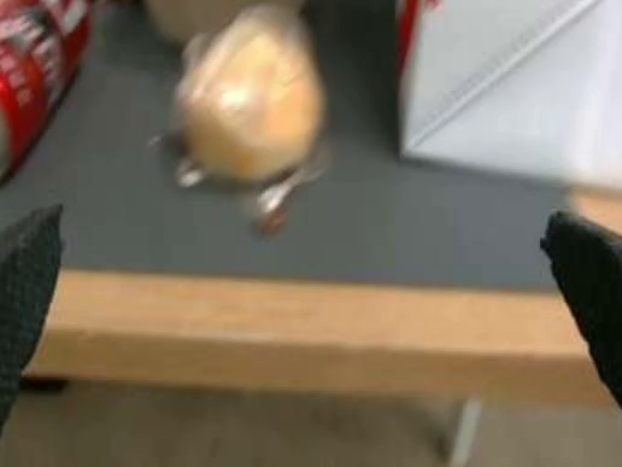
[request] Tell me how far into the scene point <590, 395> sits, measured from the camera.
(A) 9.5 in (B) 27.9 in (C) 47.7 in (D) 16.3 in
[reply] (A) 9.5 in
[request] distance from camera to point <258, 365>?
(A) 9.3 in (B) 5.0 in
[reply] (A) 9.3 in
[request] What's the front-to-back distance from point <192, 241> to point <540, 142>, relative to the camera?
(A) 0.8 in (B) 1.6 in (C) 0.5 in (D) 1.1 in
[reply] (B) 1.6 in
[request] what depth is the table @ <275, 328> at
(A) 17.6 in (B) 32.8 in (C) 61.1 in (D) 9.4 in
[reply] (D) 9.4 in
[request] distance camera point <30, 140>
(A) 12.3 in (B) 23.0 in
[reply] (A) 12.3 in
[request] need distance the table @ <275, 328> to point <590, 395>
(A) 4.9 in (B) 3.1 in
[reply] (A) 4.9 in
[request] Looking at this photo, what's the depth of point <618, 123>?
(A) 26.5 in (B) 58.1 in (C) 12.1 in
[reply] (C) 12.1 in
[request] how far is point <192, 241> from point <30, 140> in real life
(A) 2.3 in (B) 4.5 in (C) 1.2 in
[reply] (B) 4.5 in
